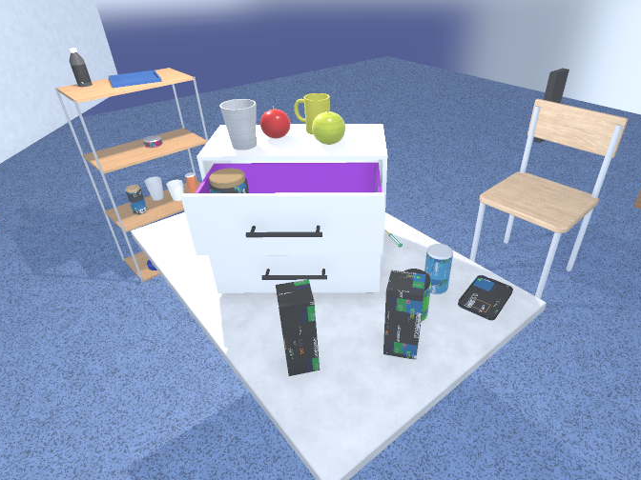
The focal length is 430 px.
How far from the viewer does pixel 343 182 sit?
1104mm

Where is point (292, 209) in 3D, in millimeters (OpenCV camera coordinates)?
(-58, -65, 908)

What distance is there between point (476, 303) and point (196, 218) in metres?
0.702

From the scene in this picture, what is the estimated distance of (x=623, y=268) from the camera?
7.366ft

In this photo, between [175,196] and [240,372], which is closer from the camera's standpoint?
[240,372]

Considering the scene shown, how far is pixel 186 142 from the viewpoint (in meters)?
2.274

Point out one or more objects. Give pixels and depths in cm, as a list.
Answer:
- mug [313,108]: 109.1 cm
- cup [240,123]: 101.9 cm
- can [439,267]: 104.9 cm
- box [403,313]: 86.7 cm

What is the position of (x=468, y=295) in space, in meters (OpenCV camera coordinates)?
(0.385, 0.145, 1.088)

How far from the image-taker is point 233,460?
1.533 meters

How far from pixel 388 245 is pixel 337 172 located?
0.324 m

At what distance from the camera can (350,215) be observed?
0.907 meters

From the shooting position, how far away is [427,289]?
0.977m

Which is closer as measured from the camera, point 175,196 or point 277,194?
point 277,194

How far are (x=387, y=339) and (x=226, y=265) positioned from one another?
1.438ft

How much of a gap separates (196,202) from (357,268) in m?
0.405

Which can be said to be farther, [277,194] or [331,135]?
[331,135]

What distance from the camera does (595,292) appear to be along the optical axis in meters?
2.100

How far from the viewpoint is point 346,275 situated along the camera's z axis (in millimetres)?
1081
